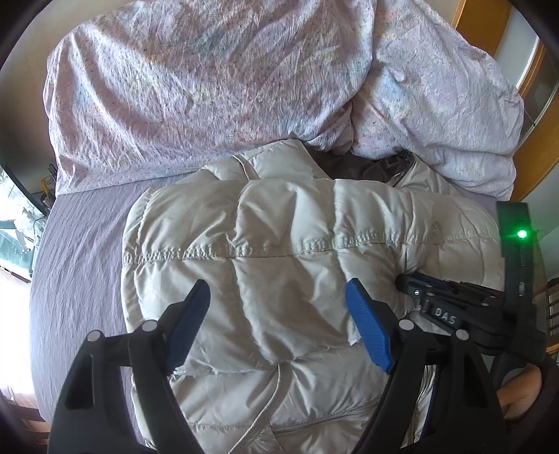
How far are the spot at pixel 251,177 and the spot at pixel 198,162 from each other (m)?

About 0.091 m apart.

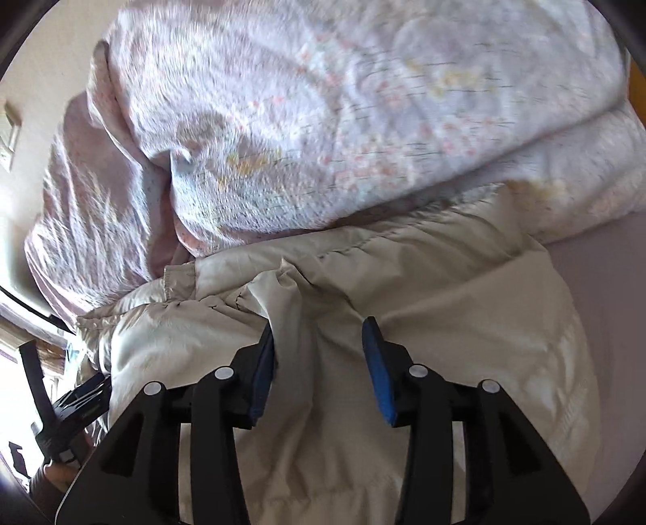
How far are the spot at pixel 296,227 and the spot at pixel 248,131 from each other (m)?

About 0.097 m apart.

